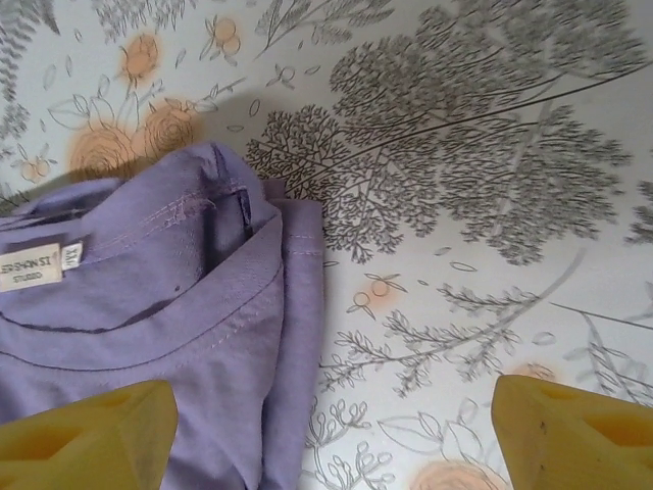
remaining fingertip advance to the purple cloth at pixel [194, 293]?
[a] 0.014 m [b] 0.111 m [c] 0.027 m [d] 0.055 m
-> [d]
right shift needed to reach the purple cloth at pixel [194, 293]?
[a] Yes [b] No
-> [b]
